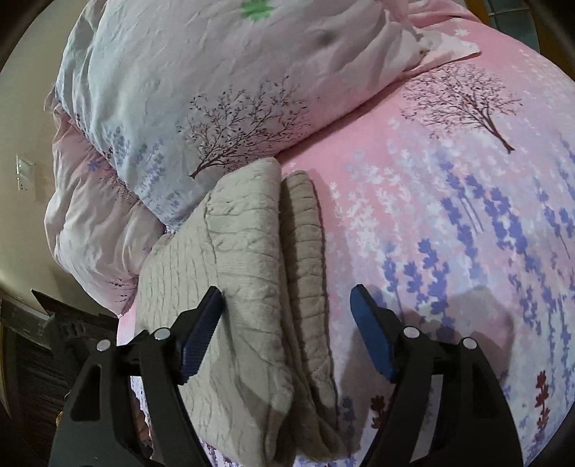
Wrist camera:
Query: What's the range from the camera to pixel (x=205, y=231) (millimetres)? A rough figure will do. Tell me briefly.
Result: Close to 162 millimetres.
Query: So which is further, pixel (x=468, y=166) or pixel (x=308, y=100)? Answer in a sentence.
Result: Pixel (x=308, y=100) is further away.
Query: Less than 80 millimetres from the camera: is that where pixel (x=249, y=173) is? Write 1 for yes and 0 for no.
Result: 0
Query: How do pixel (x=107, y=212) and pixel (x=117, y=254) compare, which is closer to the camera? Answer in a sentence.
Result: It's pixel (x=107, y=212).
